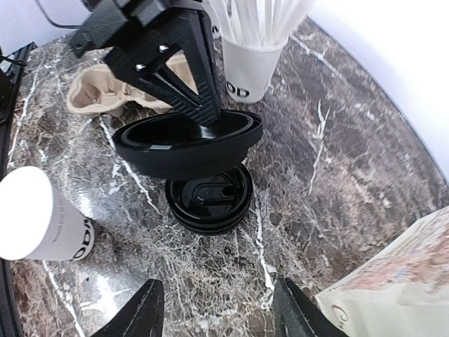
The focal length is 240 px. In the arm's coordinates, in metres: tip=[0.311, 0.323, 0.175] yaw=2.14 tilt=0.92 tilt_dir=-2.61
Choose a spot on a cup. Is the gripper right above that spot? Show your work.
Cup: at (43, 227)
Where the gripper would land: (212, 287)
Gap right in the image ≈ -0.139 m
Gap up in the image ≈ 0.033 m
Image right, in the arm's axes = (cos(yaw), sin(yaw)) = (cos(2.14), sin(2.14)) = (-0.539, 0.842)
Image up, in the arm's axes = (-sin(yaw), cos(yaw)) = (-0.842, -0.539)
Move = gap right × image right + gap up × image up = -0.139 × (-0.539, 0.842) + 0.033 × (-0.842, -0.539) = (0.047, -0.135) m
New position = tip + move = (0.311, 0.323) + (0.047, -0.135) = (0.358, 0.188) m
Length of the move = √(0.047² + (-0.135)²) = 0.143 m
Lined up (within 0.02 m)? 0.143 ≥ 0.02, so no
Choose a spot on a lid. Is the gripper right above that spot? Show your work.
Lid: at (209, 205)
Where the gripper would land: (212, 287)
Gap right in the image ≈ -0.004 m
Gap up in the image ≈ 0.085 m
Image right, in the arm's axes = (cos(yaw), sin(yaw)) = (cos(2.14), sin(2.14)) = (-0.539, 0.842)
Image up, in the arm's axes = (-sin(yaw), cos(yaw)) = (-0.842, -0.539)
Move = gap right × image right + gap up × image up = -0.004 × (-0.539, 0.842) + 0.085 × (-0.842, -0.539) = (-0.069, -0.049) m
New position = tip + move = (0.311, 0.323) + (-0.069, -0.049) = (0.242, 0.274) m
Length of the move = √((-0.069)² + (-0.049)²) = 0.085 m
Lined up (within 0.02 m)? 0.085 ≥ 0.02, so no
